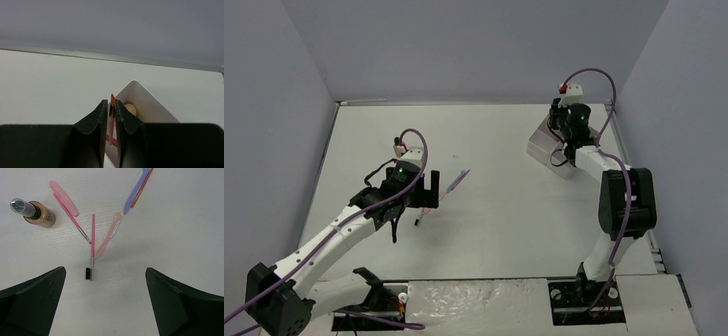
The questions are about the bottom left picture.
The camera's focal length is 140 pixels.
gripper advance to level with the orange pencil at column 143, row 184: 20 cm.
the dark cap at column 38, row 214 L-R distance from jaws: Left: 10 cm.
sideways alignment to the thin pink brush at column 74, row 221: Left: 7 cm.
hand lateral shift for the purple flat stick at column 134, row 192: Right: 5 cm.
